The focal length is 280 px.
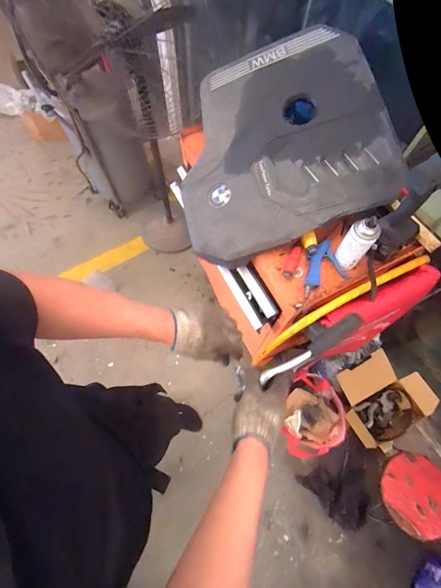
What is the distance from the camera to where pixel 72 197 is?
2.18 metres

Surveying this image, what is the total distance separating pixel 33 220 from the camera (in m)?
2.16

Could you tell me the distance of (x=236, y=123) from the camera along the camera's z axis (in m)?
0.77

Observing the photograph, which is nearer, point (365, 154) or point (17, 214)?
point (365, 154)

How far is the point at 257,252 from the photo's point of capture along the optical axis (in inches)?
29.64

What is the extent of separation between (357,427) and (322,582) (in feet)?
2.44

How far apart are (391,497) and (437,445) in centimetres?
46.4

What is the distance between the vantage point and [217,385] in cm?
157.9

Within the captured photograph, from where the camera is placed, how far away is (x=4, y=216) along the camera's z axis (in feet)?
7.09

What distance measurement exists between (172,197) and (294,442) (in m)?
1.79

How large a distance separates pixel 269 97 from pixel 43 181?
223.6 cm

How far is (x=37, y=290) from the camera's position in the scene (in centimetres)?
40.2

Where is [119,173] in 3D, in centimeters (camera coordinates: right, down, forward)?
(-71.8, -86.1, 197.6)

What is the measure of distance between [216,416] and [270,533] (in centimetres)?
58.7

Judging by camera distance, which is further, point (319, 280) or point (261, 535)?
point (261, 535)

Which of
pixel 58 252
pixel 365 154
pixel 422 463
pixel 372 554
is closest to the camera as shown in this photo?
pixel 365 154

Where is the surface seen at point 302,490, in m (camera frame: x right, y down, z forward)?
(0.422, 1.011, 1.425)

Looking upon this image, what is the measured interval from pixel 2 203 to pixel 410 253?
269.5 centimetres

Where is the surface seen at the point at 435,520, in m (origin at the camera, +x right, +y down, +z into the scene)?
(0.861, 0.910, 1.111)

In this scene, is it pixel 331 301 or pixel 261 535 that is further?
pixel 261 535

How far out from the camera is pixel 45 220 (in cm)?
216.9

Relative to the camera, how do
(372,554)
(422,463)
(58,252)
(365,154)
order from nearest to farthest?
1. (365,154)
2. (422,463)
3. (372,554)
4. (58,252)

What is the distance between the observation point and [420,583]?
4.111ft
